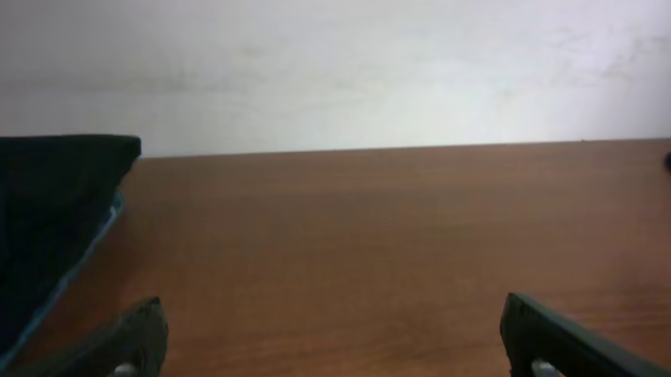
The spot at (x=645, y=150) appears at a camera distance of 0.67m.
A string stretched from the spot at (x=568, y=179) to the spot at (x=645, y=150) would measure 0.26m.
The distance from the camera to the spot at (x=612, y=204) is 0.49m.
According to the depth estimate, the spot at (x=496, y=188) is 0.53m from the camera.
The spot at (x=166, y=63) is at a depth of 0.54m.
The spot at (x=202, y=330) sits 0.30m from the camera.
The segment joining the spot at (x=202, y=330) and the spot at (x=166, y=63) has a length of 0.42m.
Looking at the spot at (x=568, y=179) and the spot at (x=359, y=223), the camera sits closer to the spot at (x=359, y=223).
